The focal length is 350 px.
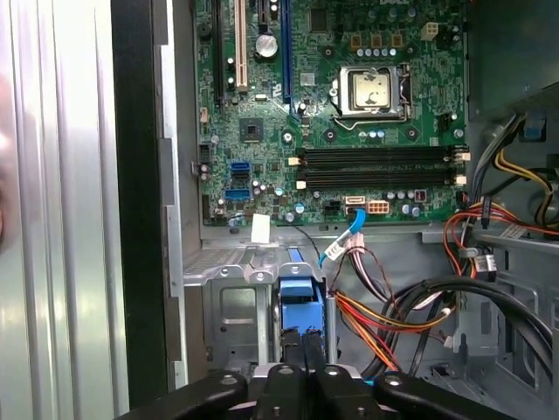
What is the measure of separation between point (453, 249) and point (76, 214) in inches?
14.33

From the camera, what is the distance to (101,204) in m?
0.34

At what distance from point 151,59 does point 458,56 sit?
287 millimetres

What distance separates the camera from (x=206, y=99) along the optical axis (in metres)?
0.32

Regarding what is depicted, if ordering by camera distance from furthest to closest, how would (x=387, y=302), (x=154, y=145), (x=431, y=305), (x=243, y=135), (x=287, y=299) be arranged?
1. (x=431, y=305)
2. (x=243, y=135)
3. (x=387, y=302)
4. (x=287, y=299)
5. (x=154, y=145)

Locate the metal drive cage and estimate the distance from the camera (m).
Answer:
(229,303), 0.337 m

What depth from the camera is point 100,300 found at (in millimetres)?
339

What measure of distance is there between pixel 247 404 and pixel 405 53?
12.66 inches

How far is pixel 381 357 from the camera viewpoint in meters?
0.27

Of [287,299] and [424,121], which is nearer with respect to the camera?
[287,299]

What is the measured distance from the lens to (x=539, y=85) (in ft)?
0.79

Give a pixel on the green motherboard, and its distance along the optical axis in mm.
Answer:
[350, 113], 314 mm

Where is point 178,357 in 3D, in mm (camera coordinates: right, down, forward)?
(-50, 71, 171)

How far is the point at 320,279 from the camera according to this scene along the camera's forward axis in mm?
186

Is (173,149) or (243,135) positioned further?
(243,135)

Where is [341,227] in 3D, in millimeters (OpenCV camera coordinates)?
(60, 12, 330)

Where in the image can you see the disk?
(302, 297)

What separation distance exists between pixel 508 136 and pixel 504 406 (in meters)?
0.23

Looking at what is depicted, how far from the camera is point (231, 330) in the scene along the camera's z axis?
1.106ft

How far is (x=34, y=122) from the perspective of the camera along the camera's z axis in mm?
331
